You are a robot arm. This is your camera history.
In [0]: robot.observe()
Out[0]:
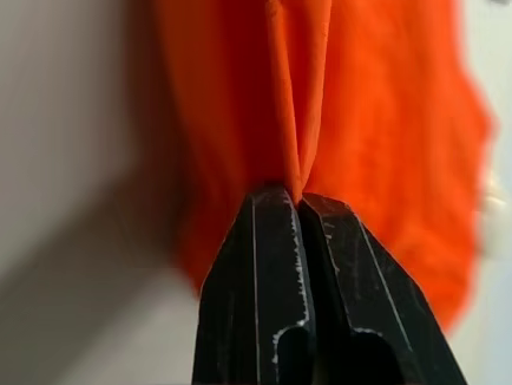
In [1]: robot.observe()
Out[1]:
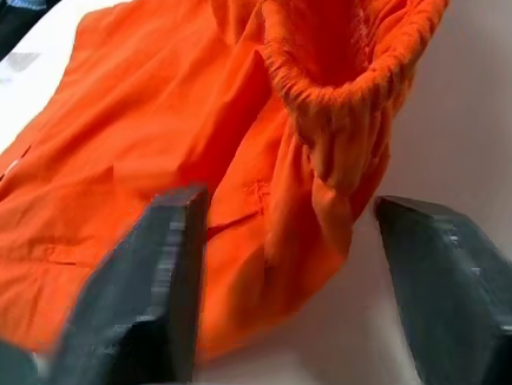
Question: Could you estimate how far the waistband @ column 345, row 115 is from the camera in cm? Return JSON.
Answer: {"answer_cm": 6.8}

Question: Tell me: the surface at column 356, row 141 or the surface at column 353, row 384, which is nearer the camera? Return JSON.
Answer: {"answer": "surface at column 356, row 141"}

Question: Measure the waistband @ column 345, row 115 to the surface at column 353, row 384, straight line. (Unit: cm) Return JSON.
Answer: {"answer_cm": 7.7}

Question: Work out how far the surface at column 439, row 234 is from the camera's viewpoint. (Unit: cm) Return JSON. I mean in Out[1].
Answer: {"answer_cm": 7.3}

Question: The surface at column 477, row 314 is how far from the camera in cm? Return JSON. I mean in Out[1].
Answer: {"answer_cm": 6.3}

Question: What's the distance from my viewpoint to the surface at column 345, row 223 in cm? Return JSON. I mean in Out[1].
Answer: {"answer_cm": 9.1}

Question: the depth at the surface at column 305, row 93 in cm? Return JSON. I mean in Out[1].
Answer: {"answer_cm": 6.7}

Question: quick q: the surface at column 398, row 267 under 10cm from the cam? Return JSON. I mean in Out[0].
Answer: {"answer": true}

